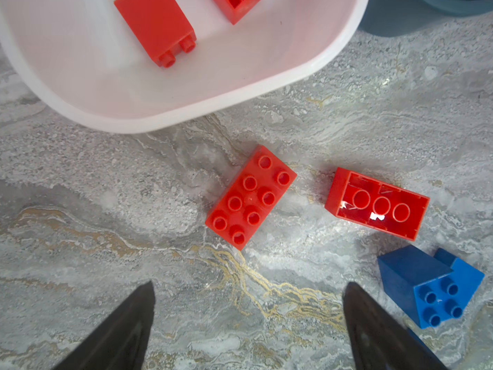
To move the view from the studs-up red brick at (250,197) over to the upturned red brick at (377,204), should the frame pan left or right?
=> Right.
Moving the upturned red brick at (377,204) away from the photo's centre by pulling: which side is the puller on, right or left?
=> Right.
